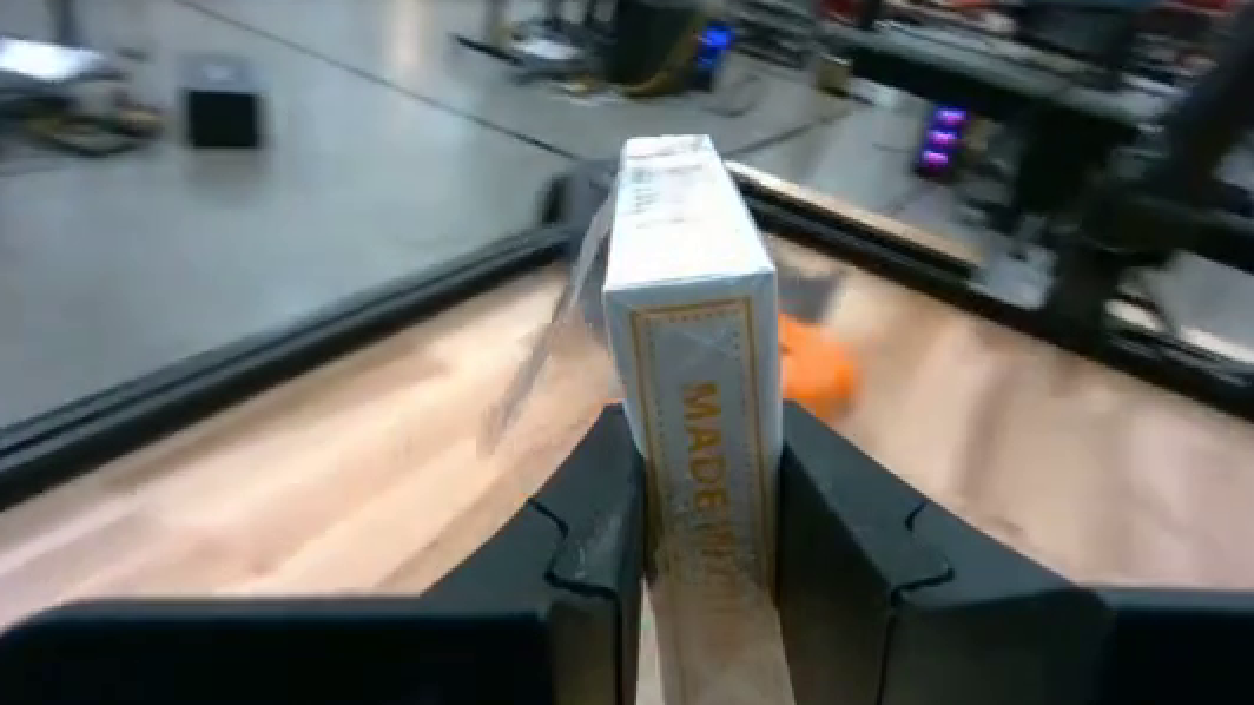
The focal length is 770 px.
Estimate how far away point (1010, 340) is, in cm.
62.9
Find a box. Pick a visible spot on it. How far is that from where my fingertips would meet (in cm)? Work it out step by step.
Where the fingertips would meet: at (704, 436), depth ≈ 11.0 cm
Box: at (691, 286), depth ≈ 8.0 cm
Forward = object depth - fingertip depth = 8.0 - 11.0 = -3.0 cm
Right of the fingertips ≈ -0.4 cm
Down from the fingertips ≈ -2.1 cm
Total distance = √(forward² + right² + down²) = √((-3.0)² + (-0.4)² + (-2.1)²) = 3.7 cm
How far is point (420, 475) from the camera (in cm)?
36.2
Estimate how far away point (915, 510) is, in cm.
7.3
